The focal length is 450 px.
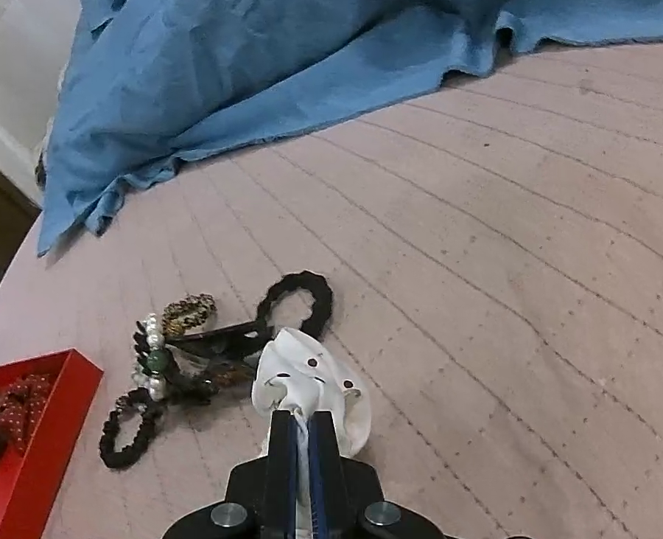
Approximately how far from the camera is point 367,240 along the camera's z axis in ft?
0.899

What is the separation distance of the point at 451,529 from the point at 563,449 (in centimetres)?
5.1

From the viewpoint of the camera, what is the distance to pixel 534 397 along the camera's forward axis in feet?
0.529

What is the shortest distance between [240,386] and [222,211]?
0.655 ft

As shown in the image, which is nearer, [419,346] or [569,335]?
[569,335]

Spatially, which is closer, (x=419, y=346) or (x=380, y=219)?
(x=419, y=346)

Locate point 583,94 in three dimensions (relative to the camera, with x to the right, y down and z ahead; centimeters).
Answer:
(17.2, -12.1, 25.7)

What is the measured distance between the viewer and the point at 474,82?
333 mm

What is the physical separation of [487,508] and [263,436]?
4.71 inches

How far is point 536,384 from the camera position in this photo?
0.164 metres

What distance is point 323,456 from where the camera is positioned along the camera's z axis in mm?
91

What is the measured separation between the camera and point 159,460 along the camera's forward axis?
240mm

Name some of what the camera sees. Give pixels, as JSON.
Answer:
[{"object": "white scrunchie", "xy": [309, 386]}]

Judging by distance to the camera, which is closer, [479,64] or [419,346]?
[419,346]

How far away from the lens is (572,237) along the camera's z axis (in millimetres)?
198

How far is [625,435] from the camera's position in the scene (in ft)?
0.428

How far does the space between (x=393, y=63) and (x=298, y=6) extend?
10.8 cm

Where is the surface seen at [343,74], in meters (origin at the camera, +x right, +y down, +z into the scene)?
(0.015, -0.191, 0.416)
